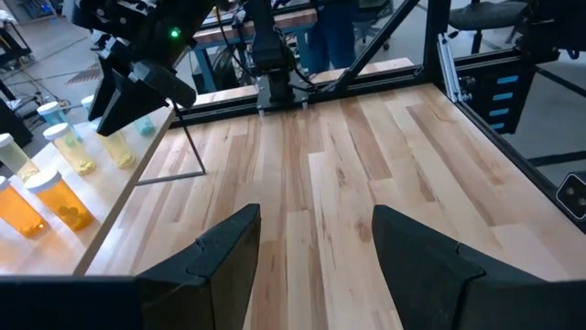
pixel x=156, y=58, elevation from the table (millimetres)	246
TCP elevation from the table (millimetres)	247
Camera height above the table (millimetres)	331
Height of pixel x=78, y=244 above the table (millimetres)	144
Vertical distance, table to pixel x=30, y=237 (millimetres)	146
